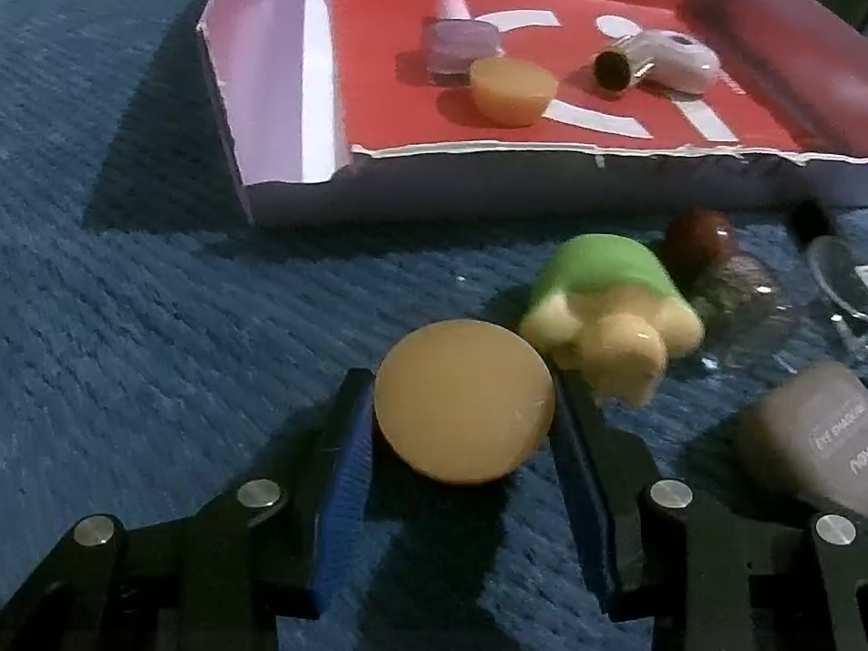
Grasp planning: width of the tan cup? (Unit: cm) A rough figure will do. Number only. 4
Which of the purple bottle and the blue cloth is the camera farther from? purple bottle
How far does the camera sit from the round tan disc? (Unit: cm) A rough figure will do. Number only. 11
